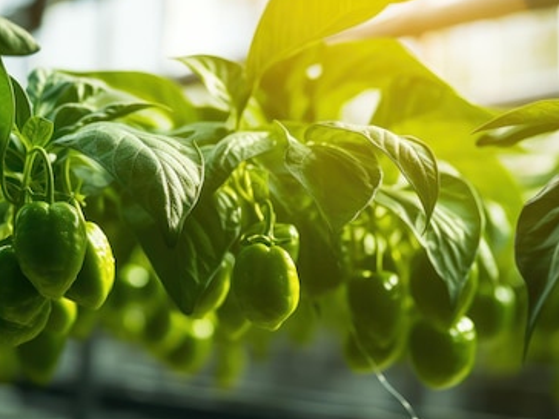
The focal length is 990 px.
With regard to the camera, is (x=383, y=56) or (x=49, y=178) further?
(x=383, y=56)

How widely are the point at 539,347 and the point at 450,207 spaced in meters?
0.59

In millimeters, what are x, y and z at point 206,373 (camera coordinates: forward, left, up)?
(2802, 207, -466)

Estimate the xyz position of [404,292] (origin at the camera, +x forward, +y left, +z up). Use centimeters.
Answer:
(65, -8, -5)

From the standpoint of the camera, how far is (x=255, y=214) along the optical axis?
1.91 feet

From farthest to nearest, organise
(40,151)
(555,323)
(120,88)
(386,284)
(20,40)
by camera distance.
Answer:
1. (555,323)
2. (120,88)
3. (386,284)
4. (40,151)
5. (20,40)

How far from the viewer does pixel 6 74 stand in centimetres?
48

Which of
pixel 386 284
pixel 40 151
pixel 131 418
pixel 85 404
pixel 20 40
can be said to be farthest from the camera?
pixel 131 418

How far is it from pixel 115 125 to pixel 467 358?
276mm

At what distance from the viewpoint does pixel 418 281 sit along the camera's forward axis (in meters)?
0.60

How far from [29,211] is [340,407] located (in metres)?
1.16

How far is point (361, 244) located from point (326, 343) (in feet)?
7.09

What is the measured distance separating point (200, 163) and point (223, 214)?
7 cm

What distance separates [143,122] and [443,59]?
1.75 m

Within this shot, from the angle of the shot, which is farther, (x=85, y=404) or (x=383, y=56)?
(x=85, y=404)

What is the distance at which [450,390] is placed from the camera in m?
2.44

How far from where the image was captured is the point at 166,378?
2330mm

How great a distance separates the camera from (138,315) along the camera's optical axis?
1.06m

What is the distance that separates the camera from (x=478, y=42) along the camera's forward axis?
2.51m

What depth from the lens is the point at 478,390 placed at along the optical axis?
2.37 metres

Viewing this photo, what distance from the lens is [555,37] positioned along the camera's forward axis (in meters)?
2.49

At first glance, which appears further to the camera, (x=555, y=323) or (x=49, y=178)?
(x=555, y=323)

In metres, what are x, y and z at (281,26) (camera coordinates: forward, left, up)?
(0.60, 0.00, 0.11)
